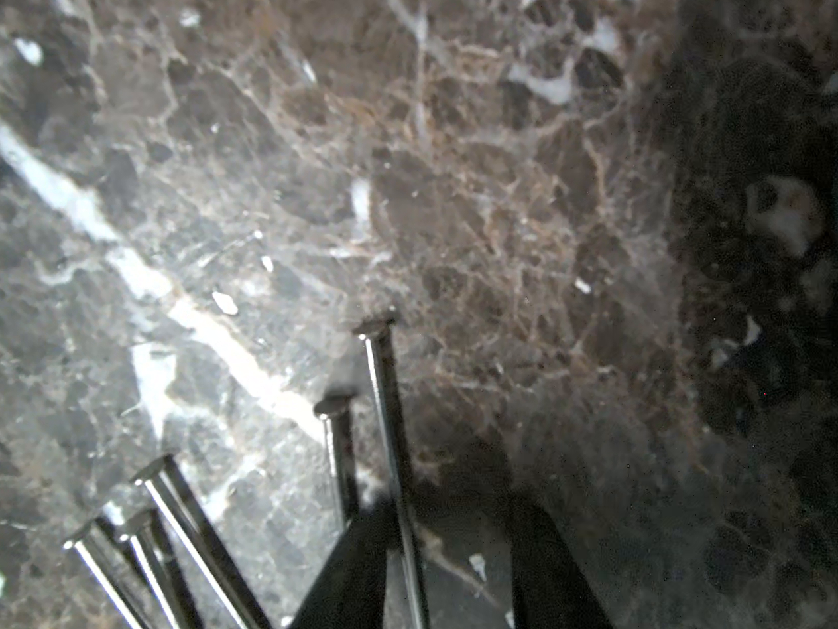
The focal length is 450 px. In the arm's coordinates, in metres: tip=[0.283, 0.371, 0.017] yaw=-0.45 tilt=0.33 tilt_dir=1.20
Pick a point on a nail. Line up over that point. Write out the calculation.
Nail: pixel (80, 543)
Going straight down, the gripper lands at: (446, 515)
Gap right in the picture ~ -0.081 m
Gap up in the picture ~ -0.007 m
Picture right, in the arm's axes = (cos(yaw), sin(yaw)) = (cos(-0.45), sin(-0.45)) = (0.900, -0.435)
Picture up, in the arm's axes = (-sin(yaw), cos(yaw)) = (0.435, 0.900)
Move = gap right * picture right + gap up * picture up = -0.081 * (0.900, -0.435) + (-0.007) * (0.435, 0.900) = (-0.076, 0.029) m
New position = tip + move = (0.283, 0.371) + (-0.076, 0.029) = (0.207, 0.400) m
Distance to move = sqrt((-0.076)**2 + 0.029**2) = 0.081 m
Lined up before the move (within 0.02 m)? 0.081 >= 0.02, so no
